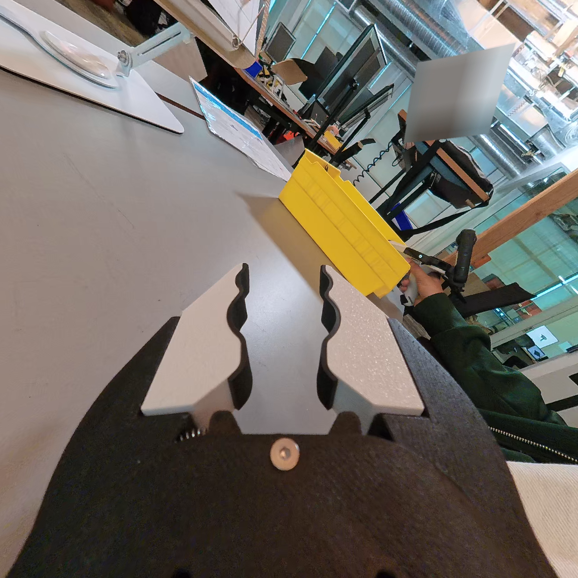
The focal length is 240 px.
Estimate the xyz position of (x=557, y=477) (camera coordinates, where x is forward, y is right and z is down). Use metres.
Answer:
(0.221, 0.245, 0.172)

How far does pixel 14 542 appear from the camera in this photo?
0.273 feet

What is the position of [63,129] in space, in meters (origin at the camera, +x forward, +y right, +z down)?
(0.218, -0.203, -0.143)

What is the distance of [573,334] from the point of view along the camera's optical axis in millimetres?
4028

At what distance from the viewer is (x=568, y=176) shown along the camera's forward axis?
209.2cm

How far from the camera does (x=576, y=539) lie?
0.622ft

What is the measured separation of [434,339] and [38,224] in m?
0.56

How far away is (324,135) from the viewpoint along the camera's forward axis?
4.04 metres

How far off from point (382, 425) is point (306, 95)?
5.83 meters

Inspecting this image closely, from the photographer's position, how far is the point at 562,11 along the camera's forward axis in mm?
2496

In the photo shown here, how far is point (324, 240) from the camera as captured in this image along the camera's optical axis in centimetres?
47.5

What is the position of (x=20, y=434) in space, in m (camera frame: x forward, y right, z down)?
(0.098, -0.109, 0.059)

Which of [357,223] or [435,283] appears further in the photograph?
[435,283]

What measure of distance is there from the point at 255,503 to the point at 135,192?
10.51 inches

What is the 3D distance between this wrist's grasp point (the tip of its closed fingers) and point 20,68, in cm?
31.9

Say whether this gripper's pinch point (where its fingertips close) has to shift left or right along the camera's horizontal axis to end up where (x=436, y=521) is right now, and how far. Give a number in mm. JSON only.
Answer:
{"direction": "right", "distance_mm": 25}

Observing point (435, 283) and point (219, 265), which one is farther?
point (435, 283)

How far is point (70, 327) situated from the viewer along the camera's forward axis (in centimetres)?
13.2

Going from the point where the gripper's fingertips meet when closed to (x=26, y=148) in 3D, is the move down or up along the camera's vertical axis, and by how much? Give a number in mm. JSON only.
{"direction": "up", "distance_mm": 91}

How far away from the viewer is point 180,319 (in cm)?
9.1

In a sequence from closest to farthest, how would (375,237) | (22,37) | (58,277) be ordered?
1. (58,277)
2. (22,37)
3. (375,237)

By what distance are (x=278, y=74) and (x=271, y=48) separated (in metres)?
0.99

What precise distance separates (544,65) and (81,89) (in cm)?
529.0

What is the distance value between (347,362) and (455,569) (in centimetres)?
4.3

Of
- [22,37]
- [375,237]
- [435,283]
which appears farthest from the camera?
[435,283]

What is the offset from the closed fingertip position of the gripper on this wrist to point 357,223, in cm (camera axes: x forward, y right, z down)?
(28.3, 12.2, -10.3)

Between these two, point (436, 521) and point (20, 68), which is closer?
point (436, 521)
